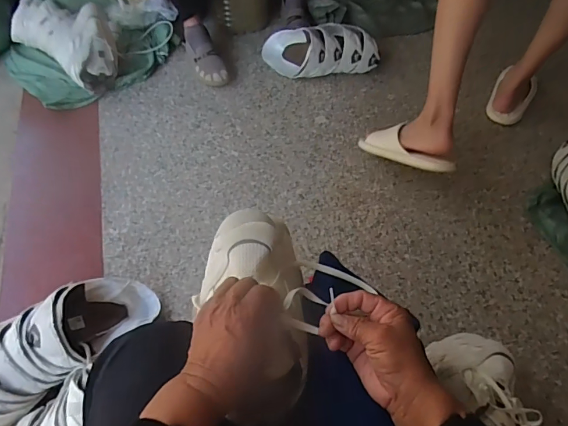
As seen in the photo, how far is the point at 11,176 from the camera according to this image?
3.658 ft

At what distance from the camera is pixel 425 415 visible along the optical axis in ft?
1.126

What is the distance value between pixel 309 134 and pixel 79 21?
749mm

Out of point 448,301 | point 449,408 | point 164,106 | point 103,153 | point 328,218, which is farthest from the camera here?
point 164,106

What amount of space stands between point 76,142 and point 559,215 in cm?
131.6

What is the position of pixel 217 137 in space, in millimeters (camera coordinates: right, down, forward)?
(-191, -220, 1203)

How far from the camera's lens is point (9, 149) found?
46.24 inches

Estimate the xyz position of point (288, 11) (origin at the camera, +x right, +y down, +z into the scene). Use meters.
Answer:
(0.017, -0.710, 1.459)

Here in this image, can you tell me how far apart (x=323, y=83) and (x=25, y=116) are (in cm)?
90.0

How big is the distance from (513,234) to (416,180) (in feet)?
0.905

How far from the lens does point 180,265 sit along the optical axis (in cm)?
97.1

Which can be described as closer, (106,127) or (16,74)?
(106,127)

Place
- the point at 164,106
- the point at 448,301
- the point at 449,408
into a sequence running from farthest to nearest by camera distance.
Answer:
the point at 164,106 → the point at 448,301 → the point at 449,408

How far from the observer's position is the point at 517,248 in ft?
3.267

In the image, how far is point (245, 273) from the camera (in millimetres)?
468

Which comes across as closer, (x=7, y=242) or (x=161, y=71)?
(x=7, y=242)

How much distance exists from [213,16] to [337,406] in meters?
1.333

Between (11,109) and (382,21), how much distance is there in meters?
1.248

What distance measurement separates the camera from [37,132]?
119.8 cm

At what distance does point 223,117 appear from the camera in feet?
4.079

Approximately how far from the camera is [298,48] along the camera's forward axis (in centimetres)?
135.9

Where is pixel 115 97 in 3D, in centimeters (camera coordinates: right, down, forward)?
(-51.4, -35.3, 128.5)

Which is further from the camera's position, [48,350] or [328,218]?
[328,218]
